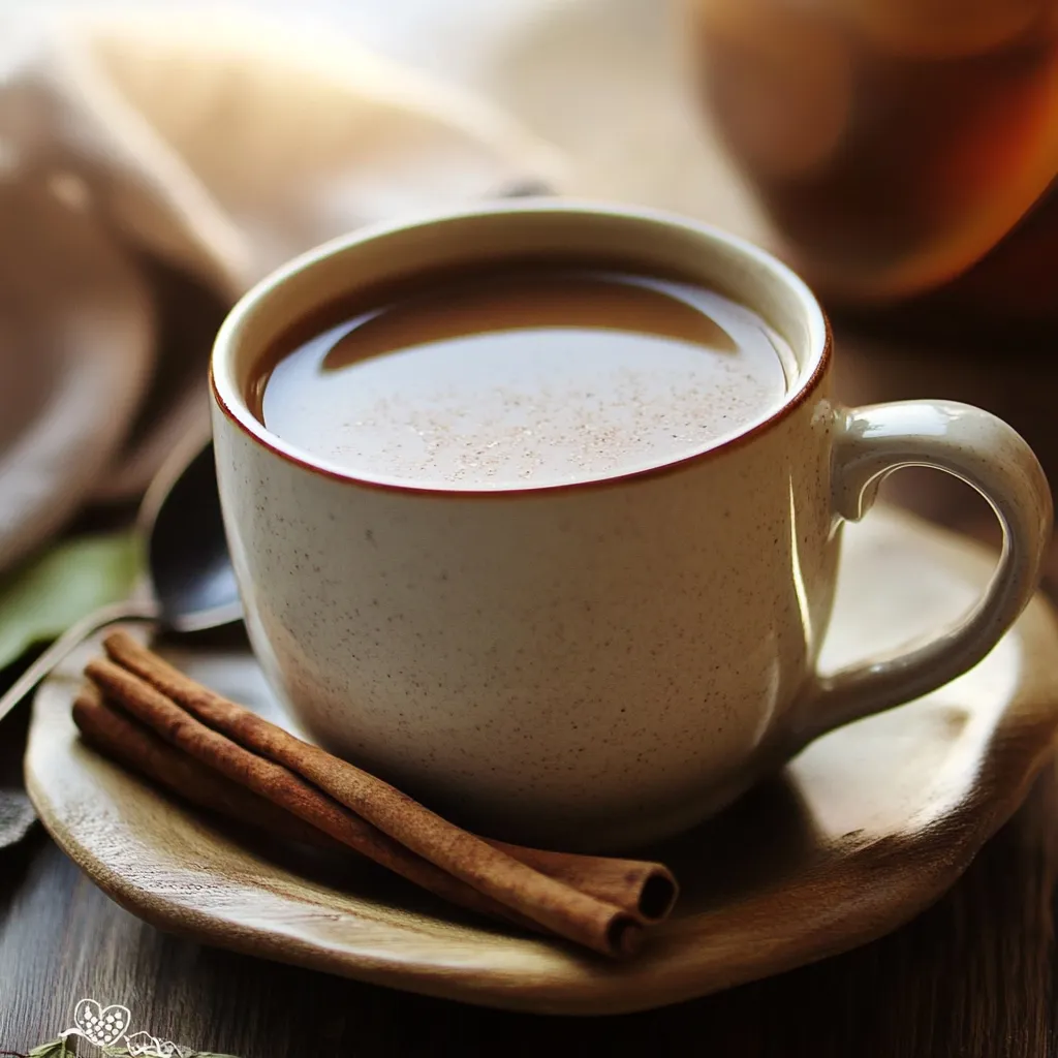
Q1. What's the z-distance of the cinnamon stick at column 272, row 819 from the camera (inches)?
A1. 11.9 inches.

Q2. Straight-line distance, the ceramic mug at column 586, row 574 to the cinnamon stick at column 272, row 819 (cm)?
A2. About 6.4 centimetres apart.

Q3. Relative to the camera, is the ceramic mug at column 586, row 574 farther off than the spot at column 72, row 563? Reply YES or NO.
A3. NO

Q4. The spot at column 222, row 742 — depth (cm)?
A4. 30.9 centimetres from the camera.

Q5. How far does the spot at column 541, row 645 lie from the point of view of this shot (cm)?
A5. The spot at column 541, row 645 sits about 27.6 centimetres away.

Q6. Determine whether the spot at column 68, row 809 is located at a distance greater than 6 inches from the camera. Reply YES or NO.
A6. YES

